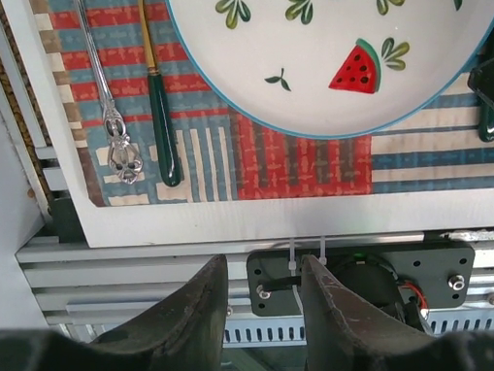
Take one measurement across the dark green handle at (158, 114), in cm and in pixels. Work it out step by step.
Actual size ≈ 8.3 cm
Edge pixels: (150, 74), (174, 186)
Apparent size = √((174 - 150)² + (186 - 74)²) = 115 px
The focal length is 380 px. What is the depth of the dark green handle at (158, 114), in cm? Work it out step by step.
Distance from the camera = focal length · actual size / apparent size = 380 · 8.3 / 115 = 27.4 cm
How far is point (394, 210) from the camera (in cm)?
31.7
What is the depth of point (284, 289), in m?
0.36
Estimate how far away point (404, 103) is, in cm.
25.9
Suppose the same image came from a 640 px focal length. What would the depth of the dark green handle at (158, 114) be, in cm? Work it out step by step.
Distance from the camera = focal length · actual size / apparent size = 640 · 8.3 / 115 = 46.2 cm
